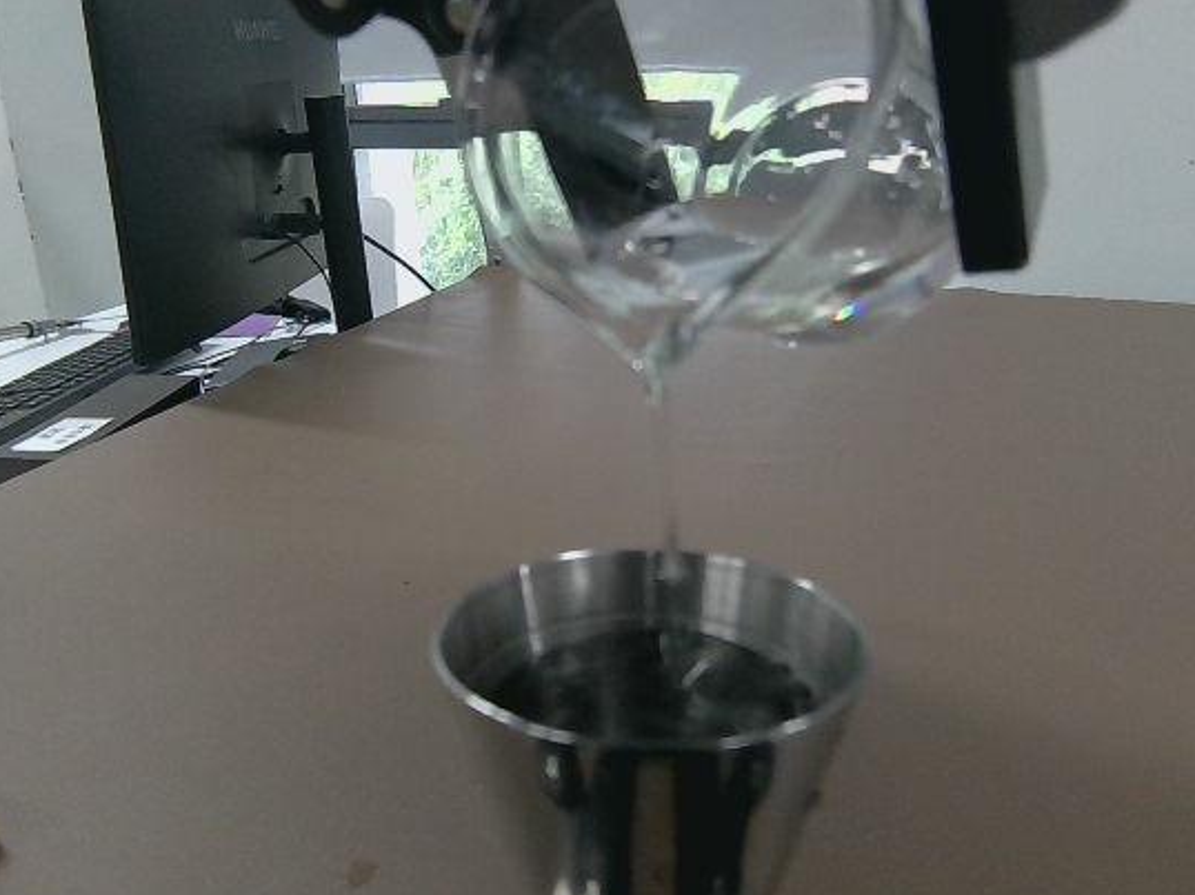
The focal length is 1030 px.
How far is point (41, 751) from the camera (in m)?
0.441
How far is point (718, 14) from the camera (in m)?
0.097
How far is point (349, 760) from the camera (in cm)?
42.9
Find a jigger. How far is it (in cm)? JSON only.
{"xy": [649, 822], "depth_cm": 10.0}
